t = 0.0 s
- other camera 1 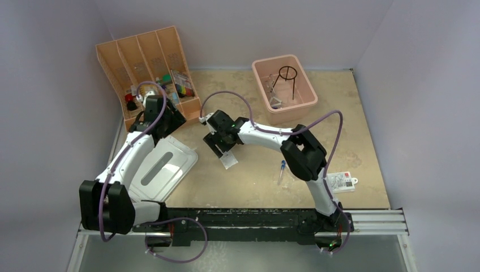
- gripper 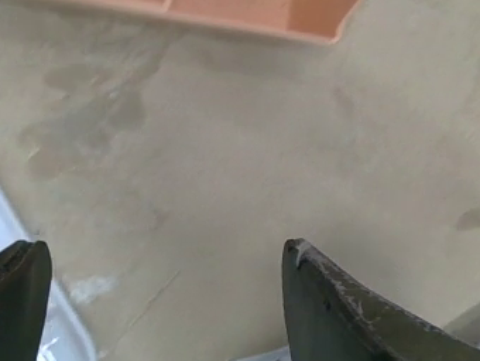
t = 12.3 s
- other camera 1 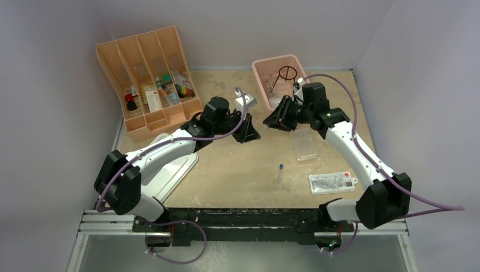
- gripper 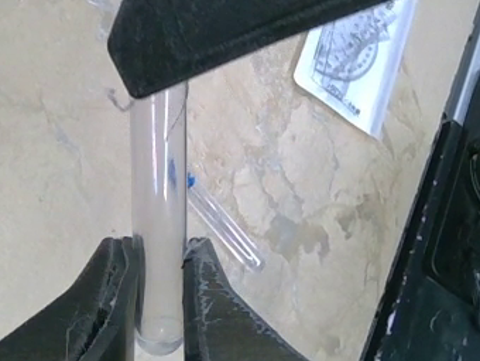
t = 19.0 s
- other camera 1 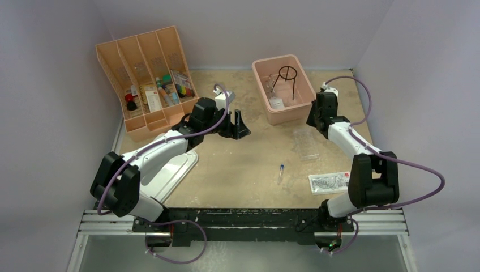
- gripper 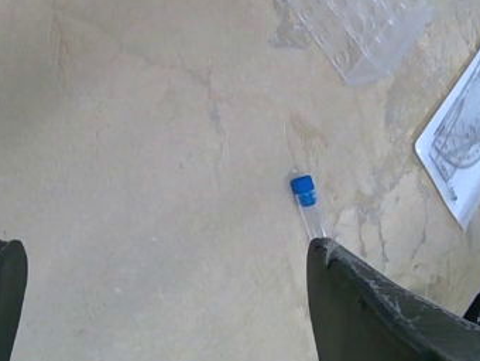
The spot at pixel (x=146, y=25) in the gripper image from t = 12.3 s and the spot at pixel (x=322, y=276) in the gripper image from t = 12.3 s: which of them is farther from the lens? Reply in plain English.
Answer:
Farther: the spot at pixel (x=322, y=276) in the gripper image from t = 12.3 s
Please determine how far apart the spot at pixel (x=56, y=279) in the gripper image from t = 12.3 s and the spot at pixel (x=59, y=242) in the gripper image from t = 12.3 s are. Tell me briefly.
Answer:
It's about 1.9cm.
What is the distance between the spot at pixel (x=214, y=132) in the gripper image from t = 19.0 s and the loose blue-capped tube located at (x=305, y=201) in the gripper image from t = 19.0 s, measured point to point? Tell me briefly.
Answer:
Somewhere around 7.2cm.
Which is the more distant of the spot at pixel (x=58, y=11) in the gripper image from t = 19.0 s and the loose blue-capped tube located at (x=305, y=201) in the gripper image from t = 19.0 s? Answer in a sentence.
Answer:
The loose blue-capped tube located at (x=305, y=201) in the gripper image from t = 19.0 s lies farther out.
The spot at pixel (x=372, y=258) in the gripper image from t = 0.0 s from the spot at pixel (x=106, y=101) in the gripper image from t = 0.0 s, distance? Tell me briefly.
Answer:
About 18.3cm.
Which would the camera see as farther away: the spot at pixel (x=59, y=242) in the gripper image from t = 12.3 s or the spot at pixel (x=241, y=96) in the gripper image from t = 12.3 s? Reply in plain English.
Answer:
Probably the spot at pixel (x=241, y=96) in the gripper image from t = 12.3 s.
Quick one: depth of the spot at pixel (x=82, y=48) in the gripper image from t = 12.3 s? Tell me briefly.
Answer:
I'd say 34.9cm.
